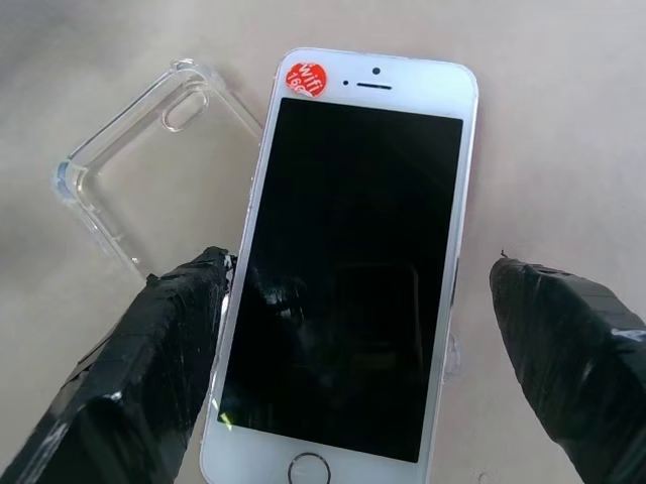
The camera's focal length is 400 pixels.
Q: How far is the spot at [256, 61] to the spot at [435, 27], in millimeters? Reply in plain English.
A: The Euclidean distance from the spot at [256, 61] to the spot at [435, 27] measures 57 millimeters.
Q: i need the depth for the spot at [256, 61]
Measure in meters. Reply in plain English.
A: Along the camera's viewing axis, the spot at [256, 61] is 0.126 meters out.
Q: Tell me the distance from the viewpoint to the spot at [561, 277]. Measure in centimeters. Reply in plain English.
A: The distance between the lens and the spot at [561, 277] is 7.5 centimeters.
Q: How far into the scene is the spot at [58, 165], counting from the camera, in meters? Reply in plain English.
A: Measured from the camera, the spot at [58, 165] is 0.125 meters away.
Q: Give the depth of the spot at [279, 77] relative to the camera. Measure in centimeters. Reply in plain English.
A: From where the picture was taken, the spot at [279, 77] is about 11.1 centimeters away.
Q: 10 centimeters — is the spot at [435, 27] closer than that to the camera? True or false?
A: False.
